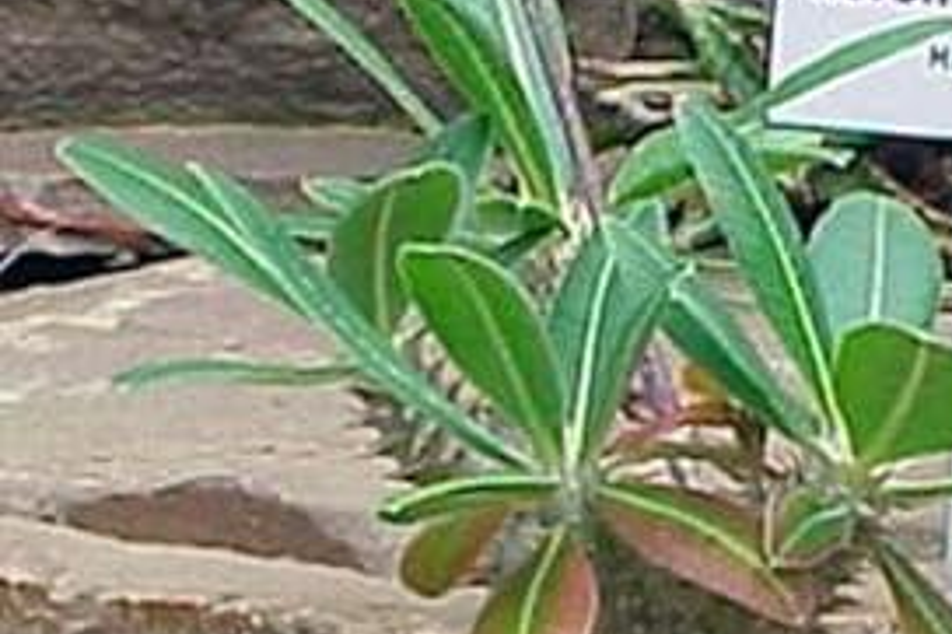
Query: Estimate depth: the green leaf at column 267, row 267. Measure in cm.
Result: Around 122 cm.
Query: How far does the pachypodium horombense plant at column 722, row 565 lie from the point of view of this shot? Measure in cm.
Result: Roughly 120 cm from the viewpoint.
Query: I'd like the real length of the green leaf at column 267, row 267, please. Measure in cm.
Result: I'd say 12 cm.
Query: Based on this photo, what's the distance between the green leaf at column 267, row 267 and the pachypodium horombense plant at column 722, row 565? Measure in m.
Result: Roughly 0.12 m in a straight line.
